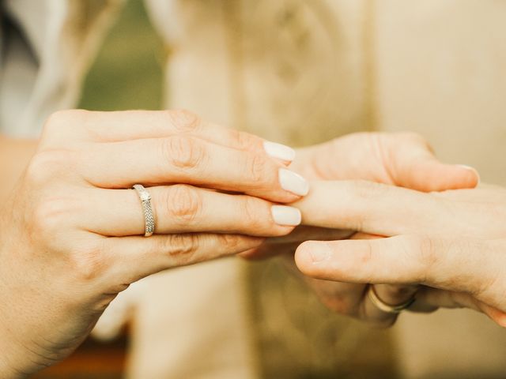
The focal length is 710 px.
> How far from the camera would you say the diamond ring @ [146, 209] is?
Close to 0.241 m.
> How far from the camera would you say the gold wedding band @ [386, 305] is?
Close to 0.288 m.
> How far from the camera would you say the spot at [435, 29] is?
Close to 0.331 m.
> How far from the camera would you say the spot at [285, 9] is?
Close to 0.380 m.
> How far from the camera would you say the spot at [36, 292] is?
Close to 0.248 m.
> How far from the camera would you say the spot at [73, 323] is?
Close to 0.254 m.
